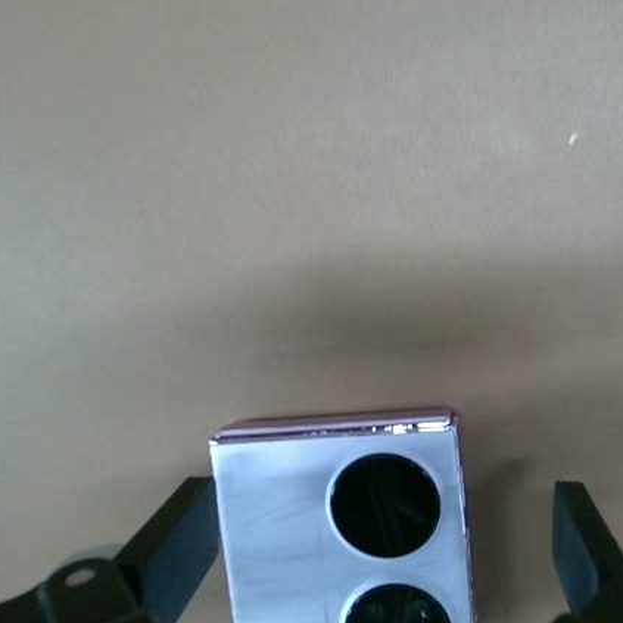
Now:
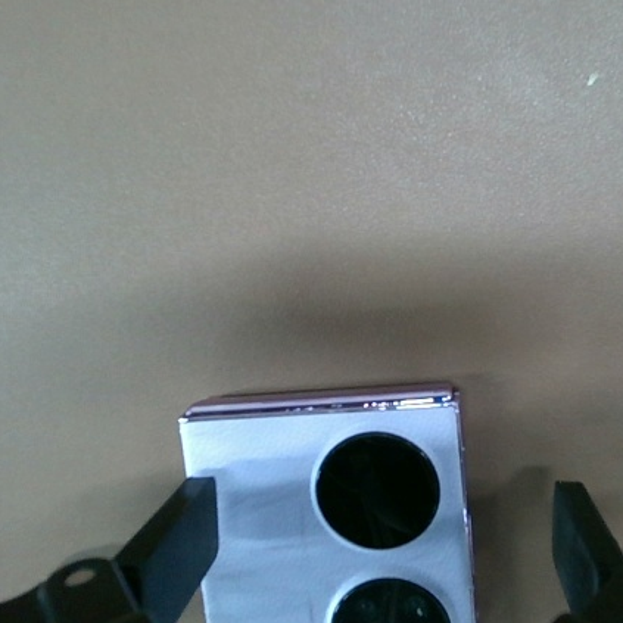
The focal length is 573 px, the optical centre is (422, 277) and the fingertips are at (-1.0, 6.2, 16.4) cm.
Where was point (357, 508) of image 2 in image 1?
[367, 521]
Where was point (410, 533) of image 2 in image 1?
[414, 543]
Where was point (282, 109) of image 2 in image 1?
[298, 166]
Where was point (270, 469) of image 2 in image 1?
[289, 486]
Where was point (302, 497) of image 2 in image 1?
[318, 511]
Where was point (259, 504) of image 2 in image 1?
[280, 517]
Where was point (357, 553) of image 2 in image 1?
[367, 561]
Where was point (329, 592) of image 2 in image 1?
[342, 597]
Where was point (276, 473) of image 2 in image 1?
[295, 490]
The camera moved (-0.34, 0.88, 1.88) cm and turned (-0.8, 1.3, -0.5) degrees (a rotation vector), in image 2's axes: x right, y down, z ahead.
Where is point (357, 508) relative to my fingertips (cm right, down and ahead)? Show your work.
Match in image 1: (367, 521)
Lens distortion: small
Corrected for the turn = (367, 521) rotated by (0.8, -1.3, 0.5) degrees = (352, 512)
Disparity in x = 352 − 357 = -5 px, too small to triangulate
Depth ≈ 14.7 cm
Right of the camera = (x − centre x) × depth ÷ focal length = (357 − 422) × 14.7 ÷ 573 = -1.7 cm
Down from the camera = (y − centre y) × depth ÷ focal length = (508 − 277) × 14.7 ÷ 573 = 5.9 cm
Offset = (right, down, depth) − fingertips = (-1.7, 5.9, 14.7) − (-1.0, 6.2, 16.4) = (-0.7, -0.3, -1.7) cm
Would the fingertips close on that exact spot? yes
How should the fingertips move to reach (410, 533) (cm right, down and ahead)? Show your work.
Match in image 1: (414, 543)
Lens distortion: small
Corrected for the turn = (414, 543) rotated by (0.8, -1.3, 0.5) degrees = (399, 533)
Disparity in x = 399 − 410 = -11 px
Pixels from centre = 399 − 422 = -23 px
Depth = (focal length × move right − pixels from centre × move ahead) ÷ disparity = (573 × (-0.34) − (-23) × 1.88) ÷ (-11) = (-194.82 − (-43.24)) ÷ (-11) = -151.58 ÷ (-11) = 13.8 cm
Right of the camera = (x − centre x) × depth ÷ focal length = (410 − 422) × 13.8 ÷ 573 = -0.3 cm
Down from the camera = (y − centre y) × depth ÷ focal length = (533 − 277) × 13.8 ÷ 573 = 6.2 cm
Offset = (right, down, depth) − fingertips = (-0.3, 6.2, 13.8) − (-1.0, 6.2, 16.4) = (0.7, 0.0, -2.6) cm
Would the fingertips close on that exact spot? maybe
